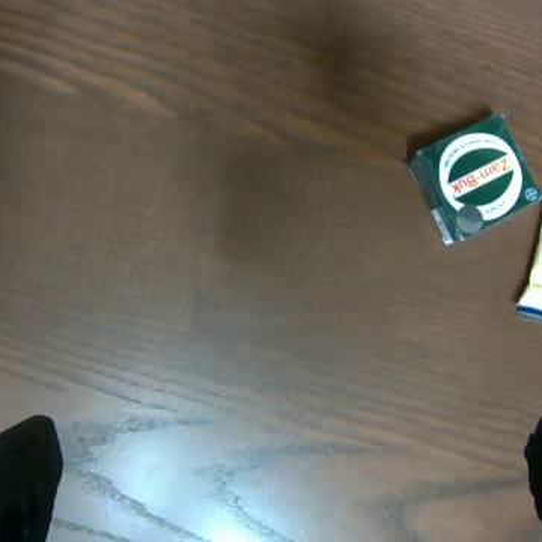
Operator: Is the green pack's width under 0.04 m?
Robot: nope
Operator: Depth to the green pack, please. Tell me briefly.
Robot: Approximately 0.304 m.
